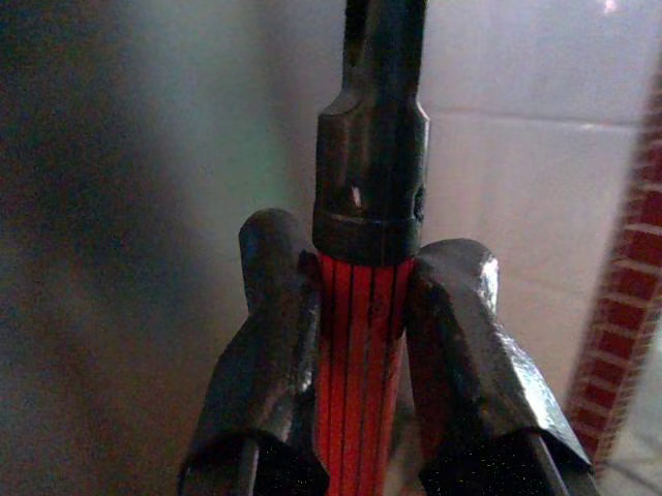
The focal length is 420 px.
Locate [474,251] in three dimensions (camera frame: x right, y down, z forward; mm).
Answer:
(34, 1, 103)

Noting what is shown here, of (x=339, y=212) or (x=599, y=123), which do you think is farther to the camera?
(x=599, y=123)

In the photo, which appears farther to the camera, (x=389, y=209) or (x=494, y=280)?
(x=494, y=280)

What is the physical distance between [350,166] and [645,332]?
57.0 centimetres

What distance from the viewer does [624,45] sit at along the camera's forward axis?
0.410 meters

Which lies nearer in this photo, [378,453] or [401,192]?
[401,192]

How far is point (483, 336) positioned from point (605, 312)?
0.560m

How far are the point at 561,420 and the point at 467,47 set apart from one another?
1.792 feet

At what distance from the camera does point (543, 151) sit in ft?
1.656

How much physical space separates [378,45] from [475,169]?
54.7 centimetres

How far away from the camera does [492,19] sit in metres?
0.482

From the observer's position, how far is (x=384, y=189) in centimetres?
7.8

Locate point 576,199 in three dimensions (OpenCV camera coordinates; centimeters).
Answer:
(28.8, -5.6, 50.0)

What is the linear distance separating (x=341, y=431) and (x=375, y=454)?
13 millimetres

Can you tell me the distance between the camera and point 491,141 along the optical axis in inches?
21.45

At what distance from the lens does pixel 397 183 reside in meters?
0.078

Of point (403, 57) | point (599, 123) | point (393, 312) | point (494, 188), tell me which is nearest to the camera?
point (403, 57)

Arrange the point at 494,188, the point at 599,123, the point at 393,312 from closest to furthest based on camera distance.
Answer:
the point at 393,312 → the point at 599,123 → the point at 494,188

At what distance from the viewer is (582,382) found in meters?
0.587

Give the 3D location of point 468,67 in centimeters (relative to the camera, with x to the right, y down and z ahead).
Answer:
(16.7, -22.5, 52.6)

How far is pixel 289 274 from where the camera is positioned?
0.270ft

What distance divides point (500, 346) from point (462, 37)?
1.783 ft

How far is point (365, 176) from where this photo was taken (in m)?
0.078
